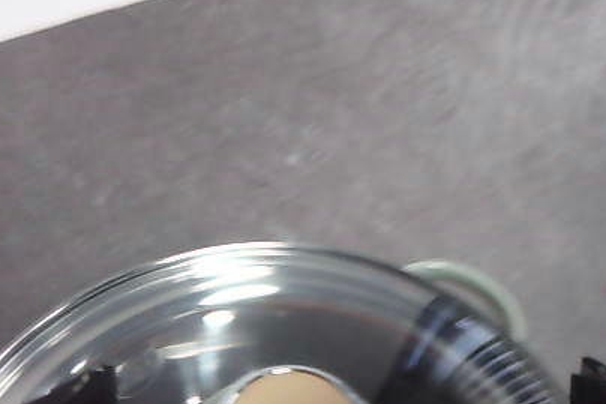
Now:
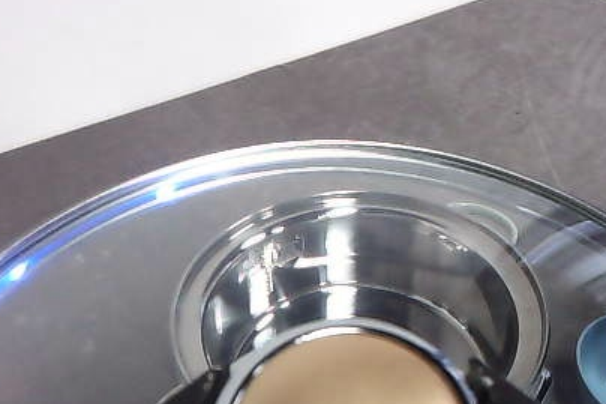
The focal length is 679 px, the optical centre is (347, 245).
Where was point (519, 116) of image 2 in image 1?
[445, 96]
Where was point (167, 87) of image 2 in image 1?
out of view
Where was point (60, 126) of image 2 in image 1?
out of view
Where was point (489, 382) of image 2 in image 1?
on the gripper
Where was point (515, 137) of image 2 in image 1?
[444, 126]
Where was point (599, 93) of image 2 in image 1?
[534, 67]
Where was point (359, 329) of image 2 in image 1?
moved
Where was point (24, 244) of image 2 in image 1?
out of view
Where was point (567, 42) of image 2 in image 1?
out of view
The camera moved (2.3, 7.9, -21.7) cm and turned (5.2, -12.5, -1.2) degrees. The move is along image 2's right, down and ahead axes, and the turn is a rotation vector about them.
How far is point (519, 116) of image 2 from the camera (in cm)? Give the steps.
Same point in image 1: (445, 96)
Lens distortion: small
Without the rotation = (445, 96) rotated by (-5.2, 12.5, 1.2) degrees = (604, 157)
Parallax in x = 604 - 519 = 85 px
Pixels from centre = 604 - 347 = 257 px
Depth = (focal length * move right - pixels from centre * move ahead) / parallax = (679 * 2.3 - 257 * (-21.7)) / 85 = (1561.7 - (-5576.9)) / 85 = 7138.6 / 85 = 84.0 cm
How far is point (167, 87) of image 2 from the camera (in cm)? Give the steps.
Same point in image 1: out of view, so can't triangulate
Depth by eye: about 89.7 cm
